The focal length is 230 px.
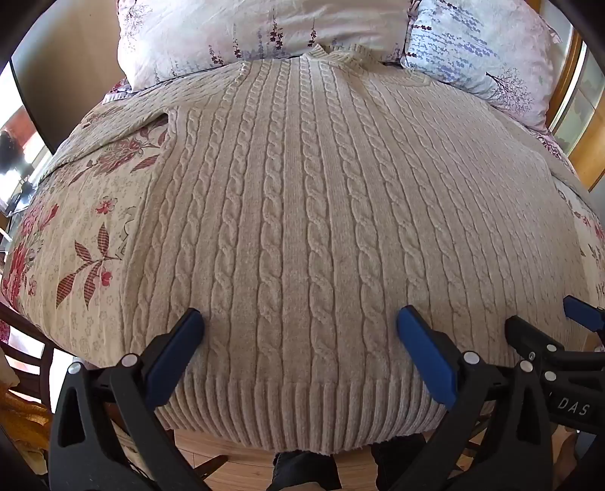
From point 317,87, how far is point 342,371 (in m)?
0.27

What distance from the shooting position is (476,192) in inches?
5.58

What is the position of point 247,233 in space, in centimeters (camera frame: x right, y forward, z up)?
(-3.0, 12.9, 0.8)

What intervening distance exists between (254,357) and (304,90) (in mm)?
253

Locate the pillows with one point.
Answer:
(235, 30)

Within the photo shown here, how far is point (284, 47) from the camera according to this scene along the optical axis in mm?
257

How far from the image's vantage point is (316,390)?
0.298 ft

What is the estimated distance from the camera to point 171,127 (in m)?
0.18

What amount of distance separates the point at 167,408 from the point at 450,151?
0.28m

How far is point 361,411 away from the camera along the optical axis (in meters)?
0.09

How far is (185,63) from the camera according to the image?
0.25m

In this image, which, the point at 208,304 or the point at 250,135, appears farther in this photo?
the point at 250,135

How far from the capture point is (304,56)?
0.26 metres

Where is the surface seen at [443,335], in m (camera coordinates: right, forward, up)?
(0.057, 0.076, -0.035)

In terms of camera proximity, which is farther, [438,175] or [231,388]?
[438,175]

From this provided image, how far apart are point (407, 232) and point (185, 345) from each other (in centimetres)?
12.9

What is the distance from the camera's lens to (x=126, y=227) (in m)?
0.14

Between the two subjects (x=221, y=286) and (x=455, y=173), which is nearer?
(x=221, y=286)

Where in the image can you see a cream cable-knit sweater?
[302,196]
